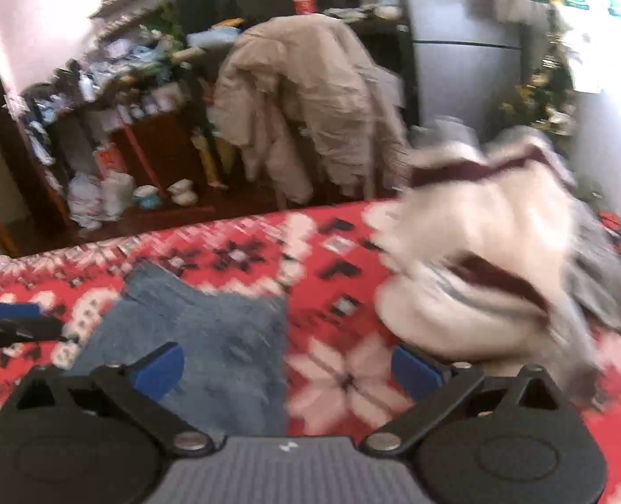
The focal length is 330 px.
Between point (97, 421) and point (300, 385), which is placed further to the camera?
point (300, 385)

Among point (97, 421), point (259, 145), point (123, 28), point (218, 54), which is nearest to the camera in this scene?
point (97, 421)

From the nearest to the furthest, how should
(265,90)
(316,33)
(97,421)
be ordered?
1. (97,421)
2. (316,33)
3. (265,90)

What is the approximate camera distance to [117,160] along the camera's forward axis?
1.655 m

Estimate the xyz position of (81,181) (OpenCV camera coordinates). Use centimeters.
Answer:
(-150.5, -49.0, 175.6)

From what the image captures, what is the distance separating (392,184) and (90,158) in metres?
2.084

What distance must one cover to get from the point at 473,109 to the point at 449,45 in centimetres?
29.6

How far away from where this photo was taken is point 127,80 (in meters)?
1.320

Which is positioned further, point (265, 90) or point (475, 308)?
point (265, 90)

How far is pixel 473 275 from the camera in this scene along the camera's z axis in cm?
15.1

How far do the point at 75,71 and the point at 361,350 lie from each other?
7.218ft

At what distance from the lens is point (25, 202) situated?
2035mm

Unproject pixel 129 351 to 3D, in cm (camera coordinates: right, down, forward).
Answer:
(-15.4, 8.5, 24.0)

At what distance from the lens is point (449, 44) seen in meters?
1.041

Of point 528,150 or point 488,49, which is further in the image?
point 488,49

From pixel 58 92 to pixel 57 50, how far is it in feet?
1.195

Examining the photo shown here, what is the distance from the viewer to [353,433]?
7.41 inches

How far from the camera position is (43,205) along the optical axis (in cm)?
198.6

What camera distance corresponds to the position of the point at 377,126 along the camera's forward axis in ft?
2.964

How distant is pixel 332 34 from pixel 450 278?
0.814 m

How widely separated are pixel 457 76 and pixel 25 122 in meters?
2.315

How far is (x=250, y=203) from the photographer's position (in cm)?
150.0

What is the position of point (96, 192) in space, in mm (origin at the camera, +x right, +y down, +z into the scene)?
(-1377, -407, 1779)
